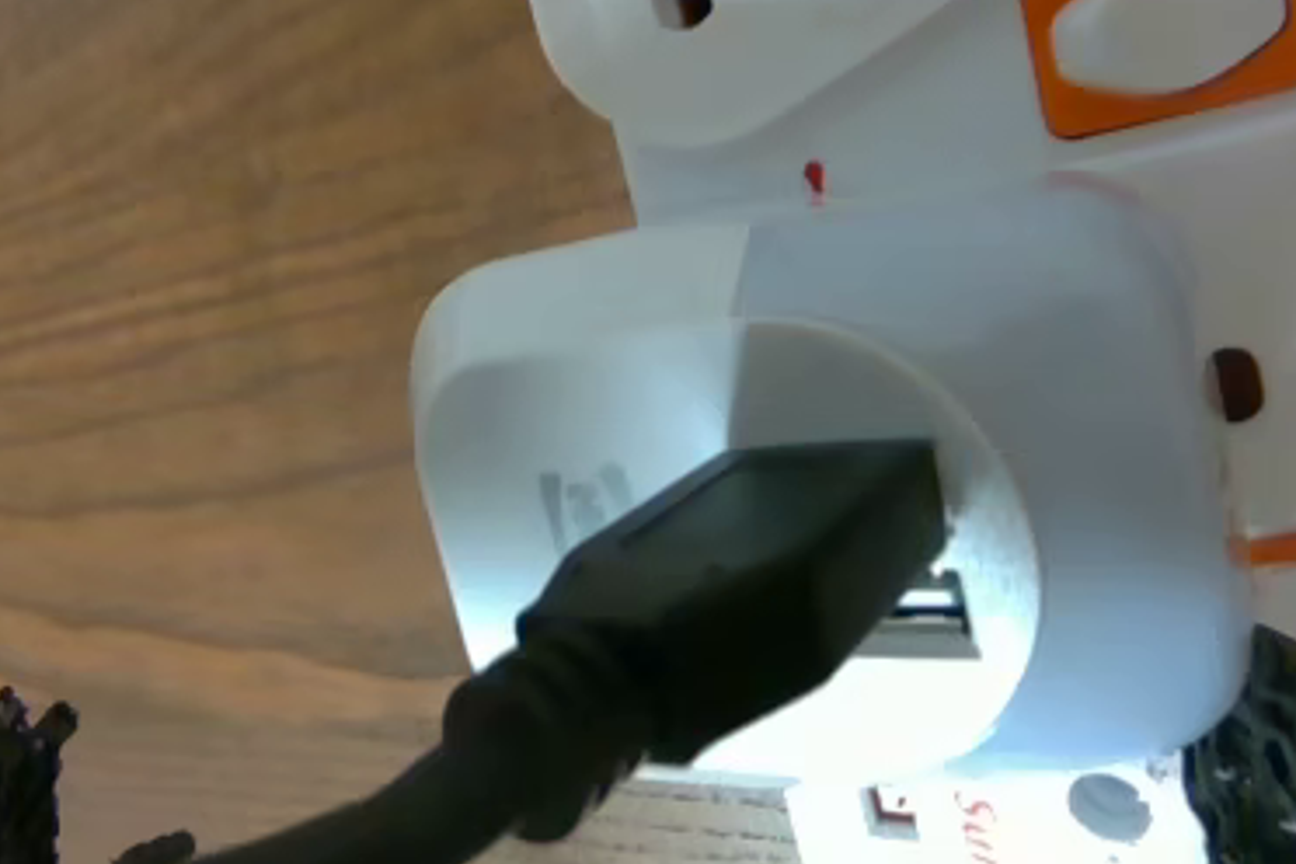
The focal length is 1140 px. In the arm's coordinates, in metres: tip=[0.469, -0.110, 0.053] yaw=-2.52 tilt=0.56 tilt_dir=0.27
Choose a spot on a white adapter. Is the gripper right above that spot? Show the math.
White adapter: at (973, 329)
Spot straight below the gripper: (823, 509)
Offset right in the picture ≈ 0.028 m
Offset up in the picture ≈ 0.039 m
Picture right, in the arm's axes = (cos(yaw), sin(yaw)) = (cos(-2.52), sin(-2.52)) = (-0.813, -0.582)
Picture up, in the arm's axes = (-sin(yaw), cos(yaw)) = (0.582, -0.813)
Move = offset right · picture right + offset up · picture up = 0.028 · (-0.813, -0.582) + 0.039 · (0.582, -0.813) = (0.000, -0.048) m
Goal = tip + move = (0.469, -0.110) + (0.000, -0.048) = (0.469, -0.158) m
Length of the move = √(0.000² + (-0.048)²) = 0.048 m
Lined up (within 0.02 m)? 0.048 ≥ 0.02, so no
